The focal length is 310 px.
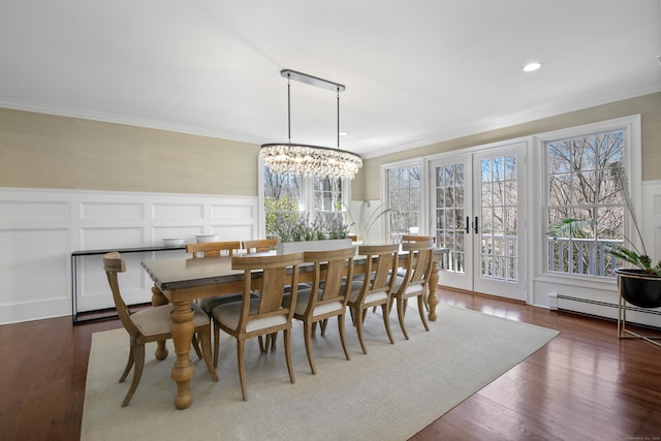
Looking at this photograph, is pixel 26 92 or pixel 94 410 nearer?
pixel 94 410

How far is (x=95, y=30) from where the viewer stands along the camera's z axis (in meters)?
2.26

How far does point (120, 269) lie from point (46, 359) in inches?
62.8

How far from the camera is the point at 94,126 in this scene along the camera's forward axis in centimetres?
402

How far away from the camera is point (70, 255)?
3842mm

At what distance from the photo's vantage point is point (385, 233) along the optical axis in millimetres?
6254

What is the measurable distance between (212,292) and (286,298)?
0.65 metres

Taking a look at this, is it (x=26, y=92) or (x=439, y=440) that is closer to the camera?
(x=439, y=440)

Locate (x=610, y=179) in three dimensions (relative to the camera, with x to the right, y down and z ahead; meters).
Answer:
(3.17, -0.47, 3.55)

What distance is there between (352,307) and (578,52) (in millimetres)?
2880

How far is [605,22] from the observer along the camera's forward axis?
2203mm

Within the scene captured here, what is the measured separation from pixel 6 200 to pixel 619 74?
661 centimetres

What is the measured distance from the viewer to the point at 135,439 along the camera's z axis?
1.69 m

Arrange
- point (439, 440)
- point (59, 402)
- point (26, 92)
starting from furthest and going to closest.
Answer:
1. point (26, 92)
2. point (59, 402)
3. point (439, 440)

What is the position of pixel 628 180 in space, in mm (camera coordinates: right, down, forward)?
(3193, -432, 3361)

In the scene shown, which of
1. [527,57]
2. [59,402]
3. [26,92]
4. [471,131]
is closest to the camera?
[59,402]

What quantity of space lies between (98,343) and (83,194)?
1985mm

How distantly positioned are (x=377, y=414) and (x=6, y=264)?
4.35 metres

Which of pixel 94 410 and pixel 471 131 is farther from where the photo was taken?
pixel 471 131

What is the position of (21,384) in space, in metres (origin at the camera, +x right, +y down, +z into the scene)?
(-2.23, 1.18, 2.26)

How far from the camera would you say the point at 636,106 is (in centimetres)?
332

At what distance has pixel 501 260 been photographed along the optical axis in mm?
4496

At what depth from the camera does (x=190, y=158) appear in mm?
4684
